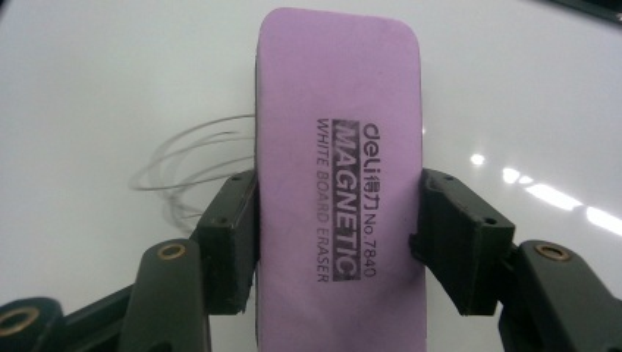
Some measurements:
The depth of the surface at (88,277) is 160mm.
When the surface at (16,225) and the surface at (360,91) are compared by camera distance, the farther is the surface at (16,225).
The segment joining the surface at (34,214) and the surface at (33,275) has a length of 31mm.
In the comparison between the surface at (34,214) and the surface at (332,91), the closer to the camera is the surface at (332,91).
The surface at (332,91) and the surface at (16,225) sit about 185mm from each other.
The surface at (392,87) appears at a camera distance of 88mm.
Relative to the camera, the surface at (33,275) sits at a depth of 160mm.
